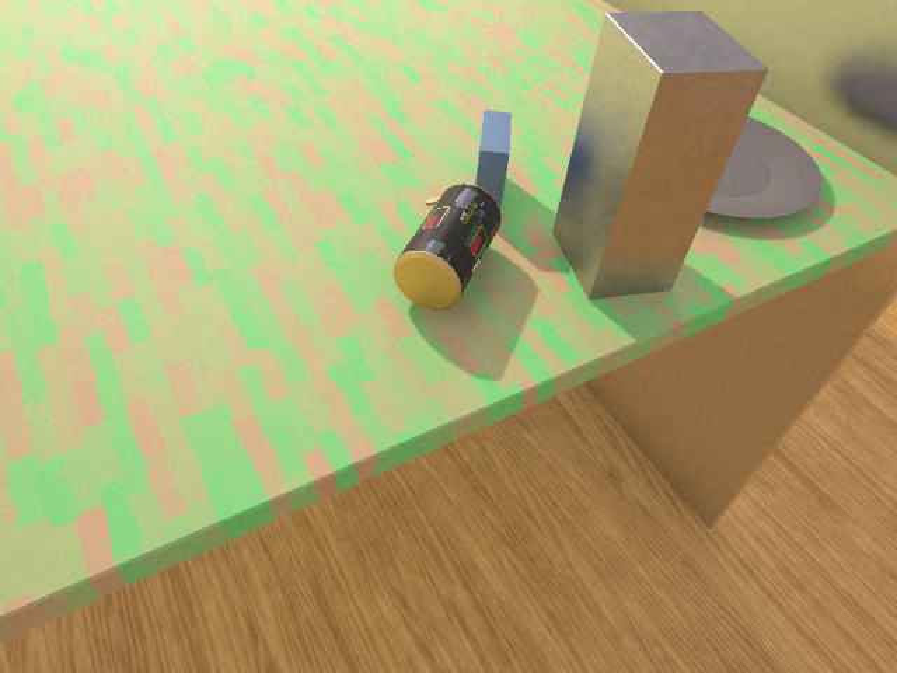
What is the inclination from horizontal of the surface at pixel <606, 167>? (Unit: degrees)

about 90°

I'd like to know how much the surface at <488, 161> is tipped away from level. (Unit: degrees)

about 90°

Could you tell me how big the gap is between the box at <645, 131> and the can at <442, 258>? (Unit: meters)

about 0.067 m

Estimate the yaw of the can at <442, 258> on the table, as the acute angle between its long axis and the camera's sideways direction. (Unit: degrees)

about 69°

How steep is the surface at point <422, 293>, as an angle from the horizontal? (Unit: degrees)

about 90°

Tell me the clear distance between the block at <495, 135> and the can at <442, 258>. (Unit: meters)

about 0.040 m

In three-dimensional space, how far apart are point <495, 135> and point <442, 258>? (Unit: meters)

about 0.193 m

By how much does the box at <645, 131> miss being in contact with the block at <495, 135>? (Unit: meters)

about 0.060 m

